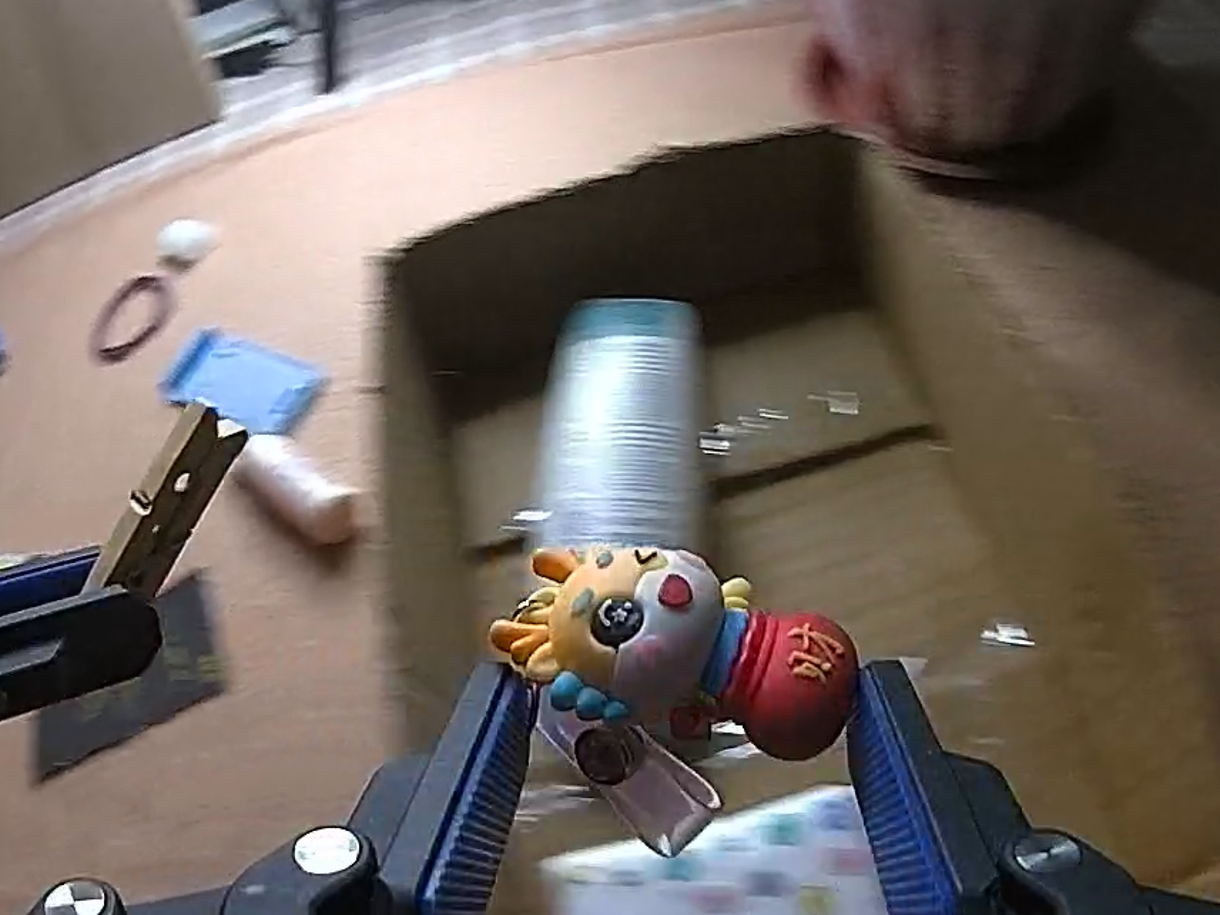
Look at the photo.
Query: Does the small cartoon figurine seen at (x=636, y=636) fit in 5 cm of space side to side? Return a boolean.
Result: true
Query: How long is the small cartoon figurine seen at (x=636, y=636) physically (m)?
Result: 0.05 m, roughly.
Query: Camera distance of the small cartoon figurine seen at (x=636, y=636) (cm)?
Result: Approximately 11 cm.
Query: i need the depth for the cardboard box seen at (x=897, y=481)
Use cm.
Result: Looks like 27 cm.
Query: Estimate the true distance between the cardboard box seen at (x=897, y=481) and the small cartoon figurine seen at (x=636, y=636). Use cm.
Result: Approximately 18 cm.
